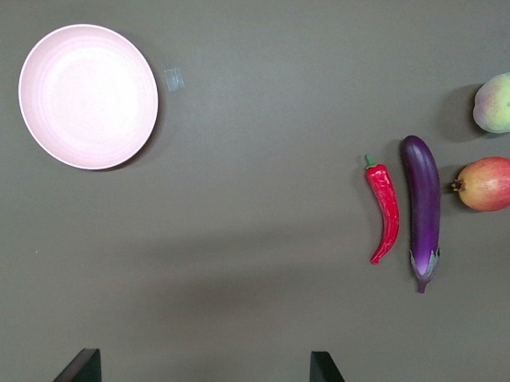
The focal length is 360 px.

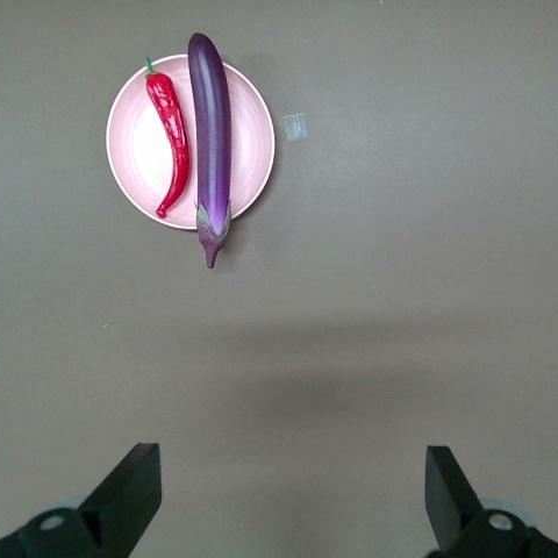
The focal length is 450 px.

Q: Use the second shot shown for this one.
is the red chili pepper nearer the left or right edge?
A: left
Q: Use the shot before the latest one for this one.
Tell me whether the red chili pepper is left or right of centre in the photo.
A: right
